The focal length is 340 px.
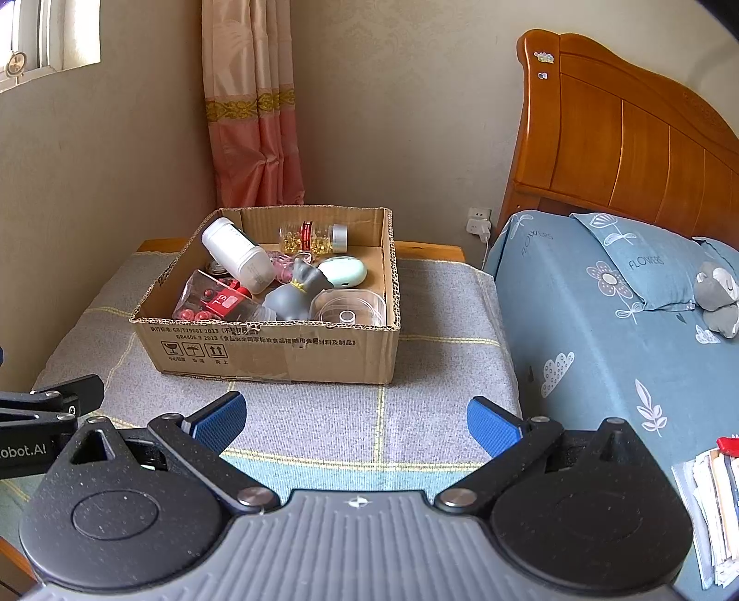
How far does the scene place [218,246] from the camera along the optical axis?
0.361 m

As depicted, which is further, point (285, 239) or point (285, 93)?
point (285, 93)

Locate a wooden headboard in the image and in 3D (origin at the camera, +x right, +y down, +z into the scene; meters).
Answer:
(623,138), at (0.870, -0.584, 0.752)

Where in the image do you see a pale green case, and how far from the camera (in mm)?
(344, 272), 404 mm

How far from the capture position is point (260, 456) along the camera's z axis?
10.70 inches

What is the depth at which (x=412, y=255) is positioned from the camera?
0.509 meters

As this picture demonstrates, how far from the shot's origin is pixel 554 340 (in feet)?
2.179

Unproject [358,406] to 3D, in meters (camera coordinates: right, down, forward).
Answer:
(0.001, 0.083, 0.314)

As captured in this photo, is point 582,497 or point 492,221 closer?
point 582,497

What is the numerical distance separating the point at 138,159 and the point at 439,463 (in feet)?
2.404

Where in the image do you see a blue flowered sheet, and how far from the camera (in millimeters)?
(600,323), 573 millimeters

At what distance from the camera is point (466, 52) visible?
0.802 metres

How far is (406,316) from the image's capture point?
1.335 feet

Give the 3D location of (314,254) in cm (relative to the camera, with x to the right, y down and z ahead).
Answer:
(-5.8, -8.6, 46.7)

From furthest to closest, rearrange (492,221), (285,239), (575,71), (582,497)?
(492,221) → (575,71) → (285,239) → (582,497)

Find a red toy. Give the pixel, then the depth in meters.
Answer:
(216, 301), 0.341 meters

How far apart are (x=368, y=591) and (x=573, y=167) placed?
1.155 metres

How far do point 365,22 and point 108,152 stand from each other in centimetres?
84.1

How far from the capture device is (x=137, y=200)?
57.2 centimetres

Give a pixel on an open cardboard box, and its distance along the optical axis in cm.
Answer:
(276, 353), 29.7 cm

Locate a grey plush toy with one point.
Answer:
(715,296)

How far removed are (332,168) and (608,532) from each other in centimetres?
121.7

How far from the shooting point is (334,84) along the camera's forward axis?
92.0cm
